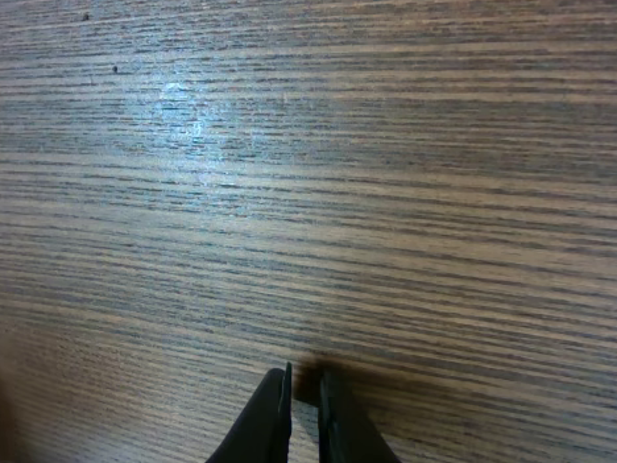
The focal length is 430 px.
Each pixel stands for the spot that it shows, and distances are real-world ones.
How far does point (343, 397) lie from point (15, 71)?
0.118 m

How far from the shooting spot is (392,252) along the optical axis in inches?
3.50

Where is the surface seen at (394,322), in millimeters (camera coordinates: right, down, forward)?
(18, 19, 91)

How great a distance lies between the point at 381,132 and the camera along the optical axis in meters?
0.086

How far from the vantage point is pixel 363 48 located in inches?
3.34

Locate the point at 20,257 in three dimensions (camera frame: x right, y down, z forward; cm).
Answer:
(-8.3, 0.8, 12.2)

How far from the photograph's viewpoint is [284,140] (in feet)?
0.304

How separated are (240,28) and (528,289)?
0.080m

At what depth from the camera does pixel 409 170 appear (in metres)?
0.085

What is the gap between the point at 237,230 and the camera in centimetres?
9.9

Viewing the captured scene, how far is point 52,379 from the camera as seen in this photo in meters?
0.125

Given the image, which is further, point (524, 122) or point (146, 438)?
point (146, 438)

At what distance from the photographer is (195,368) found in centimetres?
10.9

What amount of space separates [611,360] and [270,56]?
9.0 centimetres

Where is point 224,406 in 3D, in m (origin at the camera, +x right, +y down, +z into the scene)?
(-0.021, 0.044, 0.108)

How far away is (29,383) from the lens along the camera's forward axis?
129 mm

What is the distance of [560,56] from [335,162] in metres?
0.045

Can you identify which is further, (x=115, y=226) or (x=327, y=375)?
(x=115, y=226)

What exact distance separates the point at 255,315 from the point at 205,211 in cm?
2.7

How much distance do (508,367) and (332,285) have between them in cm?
3.9
